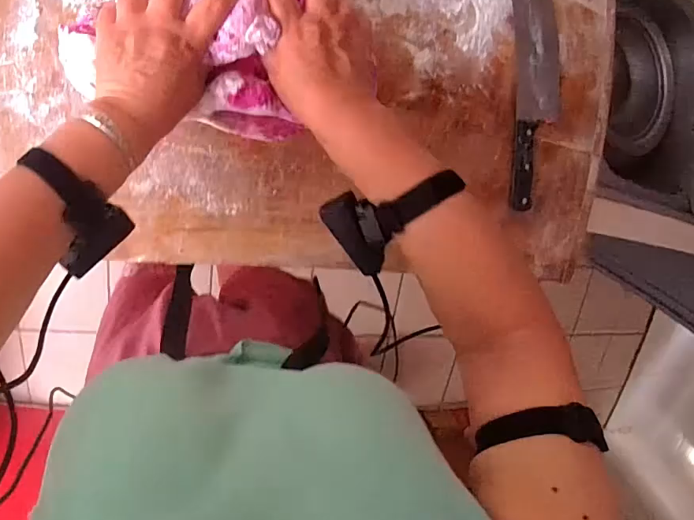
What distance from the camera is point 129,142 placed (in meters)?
0.334

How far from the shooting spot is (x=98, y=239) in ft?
1.168

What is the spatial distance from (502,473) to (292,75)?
0.335 metres

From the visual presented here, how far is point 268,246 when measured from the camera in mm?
527

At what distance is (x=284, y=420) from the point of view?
258mm

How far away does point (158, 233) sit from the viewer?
1.576ft

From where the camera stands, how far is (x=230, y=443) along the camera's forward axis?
0.229 m

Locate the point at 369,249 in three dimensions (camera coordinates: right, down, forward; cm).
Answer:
(1.9, -0.9, 41.3)

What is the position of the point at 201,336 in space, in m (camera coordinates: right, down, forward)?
(-0.142, 0.074, 0.454)

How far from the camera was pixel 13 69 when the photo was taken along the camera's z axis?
1.227 feet

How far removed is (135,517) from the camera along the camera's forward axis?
0.582 ft

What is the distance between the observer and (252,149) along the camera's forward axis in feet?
1.587

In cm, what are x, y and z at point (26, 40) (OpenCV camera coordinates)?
(-29.9, -23.3, 37.0)
